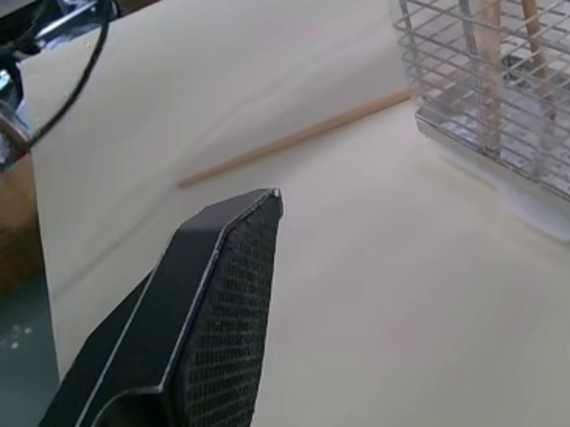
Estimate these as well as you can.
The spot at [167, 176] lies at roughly 44.9 centimetres from the camera.
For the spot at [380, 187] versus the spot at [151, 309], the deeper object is the spot at [380, 187].
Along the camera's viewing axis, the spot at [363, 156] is 39.3 centimetres out.
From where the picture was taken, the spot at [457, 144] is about 35.4 centimetres away.
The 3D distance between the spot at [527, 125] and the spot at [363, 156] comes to 12.6 centimetres.
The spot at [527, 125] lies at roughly 28.7 centimetres from the camera.
